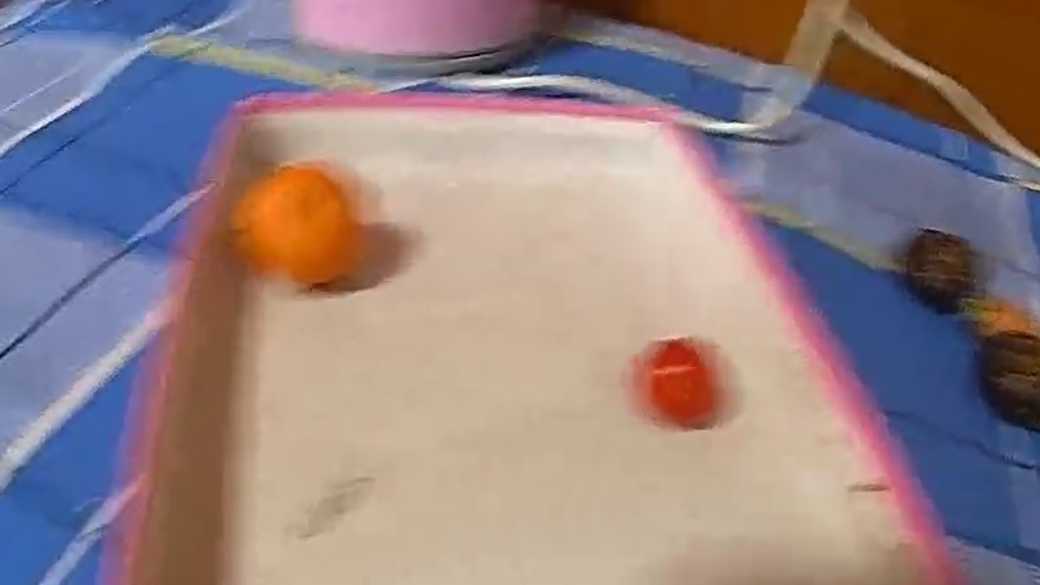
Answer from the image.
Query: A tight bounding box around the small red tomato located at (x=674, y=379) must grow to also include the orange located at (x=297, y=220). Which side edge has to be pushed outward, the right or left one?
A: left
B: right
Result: A
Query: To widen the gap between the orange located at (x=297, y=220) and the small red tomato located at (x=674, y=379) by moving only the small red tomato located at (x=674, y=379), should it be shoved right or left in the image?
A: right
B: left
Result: A
